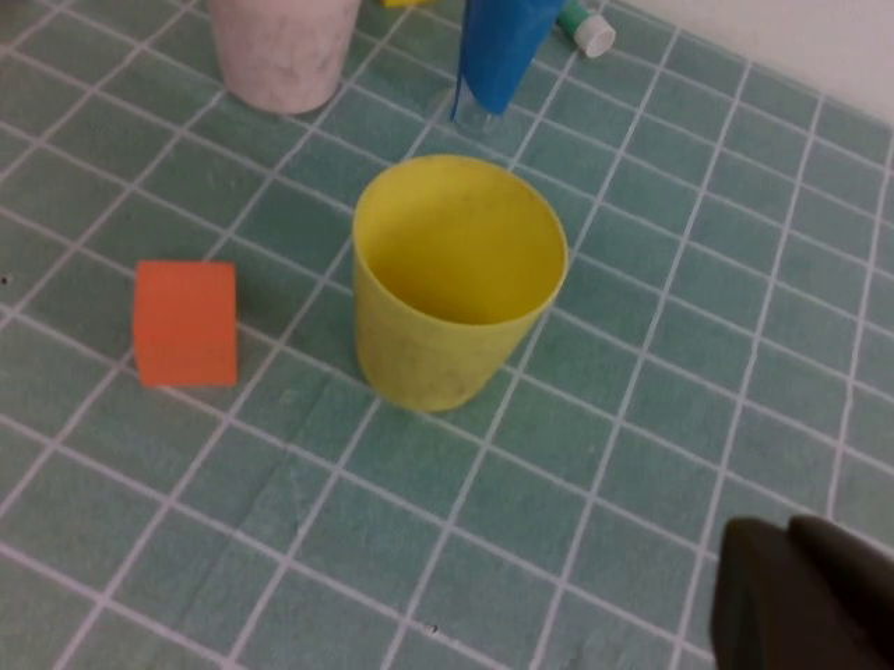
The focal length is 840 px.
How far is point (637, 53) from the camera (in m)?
0.523
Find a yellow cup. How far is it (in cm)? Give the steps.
Position in the image: (456, 278)
Edges: (458, 157), (465, 401)
Apparent size = √((465 − 458)² + (401 − 157)²) = 244 px
Real size ≈ 9.9 cm
Distance from the camera = focal length × real size / apparent size = 840 × 9.9 / 244 = 34.1 cm
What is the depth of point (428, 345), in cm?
29.2
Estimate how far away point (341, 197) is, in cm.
41.2
